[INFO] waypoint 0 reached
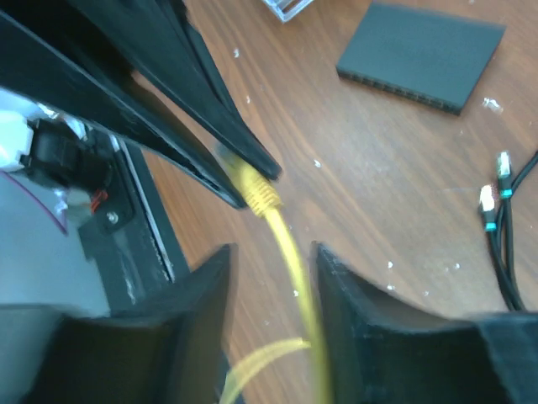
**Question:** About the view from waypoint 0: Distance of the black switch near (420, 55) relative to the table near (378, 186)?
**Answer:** 0.162 meters.

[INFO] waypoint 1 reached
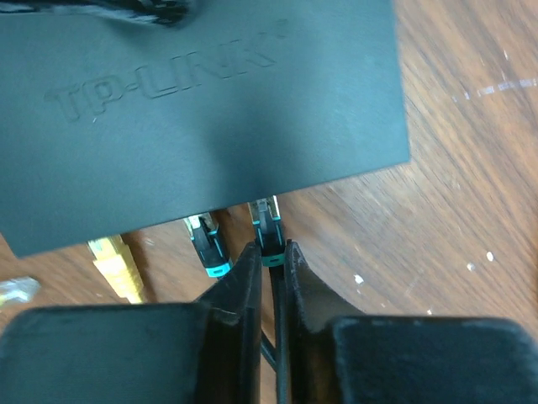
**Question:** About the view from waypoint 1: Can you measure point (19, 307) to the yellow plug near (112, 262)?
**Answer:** 0.071 meters.

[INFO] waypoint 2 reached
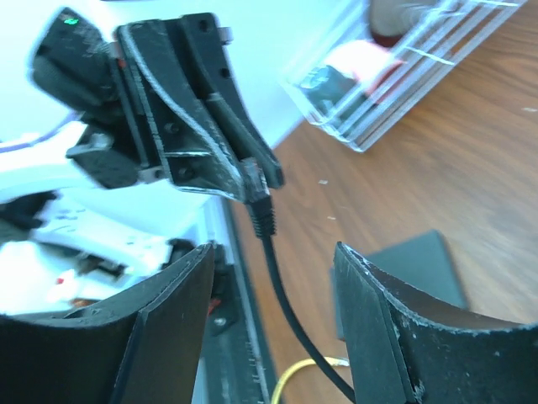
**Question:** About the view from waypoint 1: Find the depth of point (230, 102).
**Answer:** 0.112 meters.

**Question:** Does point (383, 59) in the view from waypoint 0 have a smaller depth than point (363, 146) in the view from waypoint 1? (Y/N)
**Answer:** N.

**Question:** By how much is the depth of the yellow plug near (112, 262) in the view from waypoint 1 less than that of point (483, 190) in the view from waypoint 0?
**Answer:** 0.203 meters.

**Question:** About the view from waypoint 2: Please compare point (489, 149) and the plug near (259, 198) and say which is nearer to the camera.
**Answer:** The plug near (259, 198).

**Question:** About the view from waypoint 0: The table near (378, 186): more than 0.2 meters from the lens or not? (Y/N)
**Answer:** Y.

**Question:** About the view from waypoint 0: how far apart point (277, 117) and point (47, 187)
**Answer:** 0.342 meters.

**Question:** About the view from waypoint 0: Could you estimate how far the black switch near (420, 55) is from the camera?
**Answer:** 0.386 meters.

